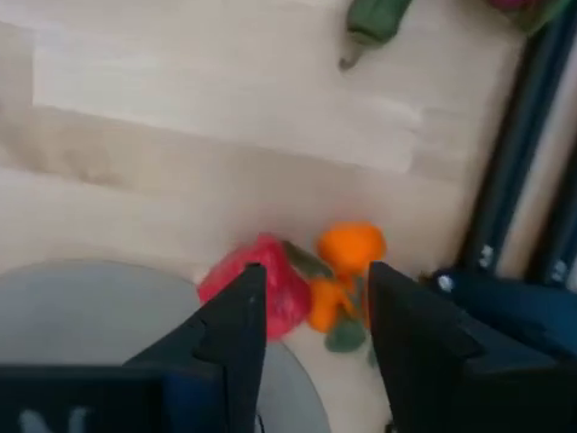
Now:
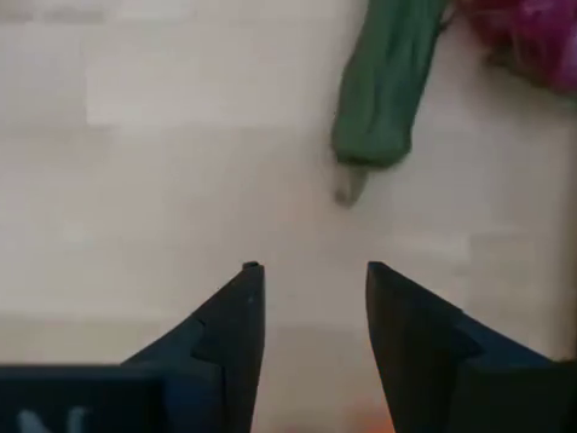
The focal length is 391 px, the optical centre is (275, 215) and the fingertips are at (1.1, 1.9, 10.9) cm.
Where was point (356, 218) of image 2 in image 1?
[349, 82]
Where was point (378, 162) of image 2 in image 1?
[376, 36]
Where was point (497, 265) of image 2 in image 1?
[438, 131]
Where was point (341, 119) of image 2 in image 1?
[357, 0]
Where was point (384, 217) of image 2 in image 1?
[368, 84]
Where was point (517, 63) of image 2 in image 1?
out of view
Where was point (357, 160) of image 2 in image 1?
[363, 31]
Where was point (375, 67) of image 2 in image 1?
out of view
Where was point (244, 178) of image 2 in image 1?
[278, 37]
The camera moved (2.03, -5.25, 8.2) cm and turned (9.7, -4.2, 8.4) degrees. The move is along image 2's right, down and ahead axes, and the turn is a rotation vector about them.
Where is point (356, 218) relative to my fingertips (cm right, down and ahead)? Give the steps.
Match in image 1: (349, 82)
Lens distortion: small
With the camera's turn undone = (349, 82) rotated by (-9.7, 4.2, -8.4) degrees = (360, 140)
Parallax in y = 140 − 218 = -78 px
Pixels from centre = 140 − 215 = -75 px
Depth = (focal length × move down − pixels from centre × move ahead) / parallax = (391 × (-5.25) − (-75) × 8.2) / (-78) = (-2052.75 − (-615)) / (-78) = -1437.75 / (-78) = 18.4 cm
Right of the camera = (x − centre x) × depth / focal length = (356 − 275) × 18.4 / 391 = 3.8 cm
Down from the camera = (y − centre y) × depth / focal length = (218 − 215) × 18.4 / 391 = 0.1 cm
Offset = (right, down, depth) − fingertips = (3.8, 0.1, 18.4) − (1.1, 1.9, 10.9) = (2.7, -1.8, 7.5) cm
Between the fingers? no
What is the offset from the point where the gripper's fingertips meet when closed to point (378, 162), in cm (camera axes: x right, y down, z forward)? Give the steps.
Match in image 1: (376, 36)
Lens distortion: small
With the camera's turn undone = (376, 36) rotated by (-9.7, 4.2, -8.4) degrees = (378, 94)
Parallax in y = 94 − 162 = -68 px
Pixels from centre = 94 − 215 = -121 px
Depth = (focal length × move down − pixels from centre × move ahead) / parallax = (391 × (-5.25) − (-121) × 8.2) / (-68) = (-2052.75 − (-992.2)) / (-68) = -1060.55 / (-68) = 15.6 cm
Right of the camera = (x − centre x) × depth / focal length = (378 − 275) × 15.6 / 391 = 4.1 cm
Down from the camera = (y − centre y) × depth / focal length = (162 − 215) × 15.6 / 391 = -2.1 cm
Offset = (right, down, depth) − fingertips = (4.1, -2.1, 15.6) − (1.1, 1.9, 10.9) = (3.0, -4.0, 4.7) cm
Between the fingers? no
